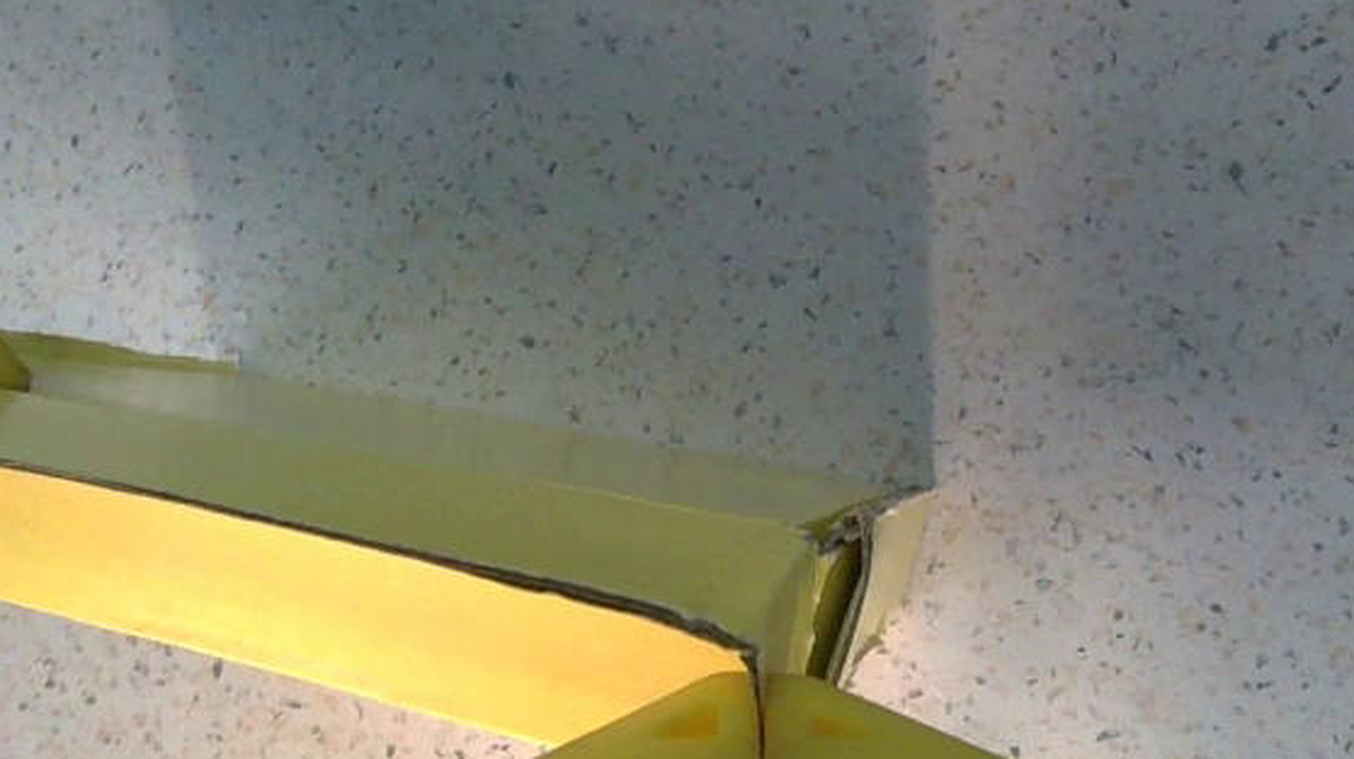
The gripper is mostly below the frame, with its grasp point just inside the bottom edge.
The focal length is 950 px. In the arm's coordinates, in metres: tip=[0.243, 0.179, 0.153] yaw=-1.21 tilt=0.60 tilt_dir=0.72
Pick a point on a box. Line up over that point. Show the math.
Box: pixel (481, 571)
Where the gripper would land: (894, 580)
Gap right in the image ~ -0.031 m
Gap up in the image ~ 0.015 m
Image right, in the arm's axes = (cos(yaw), sin(yaw)) = (cos(-1.21), sin(-1.21)) = (0.353, -0.936)
Image up, in the arm's axes = (-sin(yaw), cos(yaw)) = (0.936, 0.353)
Move = gap right * image right + gap up * image up = -0.031 * (0.353, -0.936) + 0.015 * (0.936, 0.353) = (0.003, 0.034) m
Goal = tip + move = (0.243, 0.179) + (0.003, 0.034) = (0.246, 0.213) m
Length of the move = sqrt(0.003**2 + 0.034**2) = 0.034 m
Lined up before the move (within 0.02 m)? 0.034 >= 0.02, so no
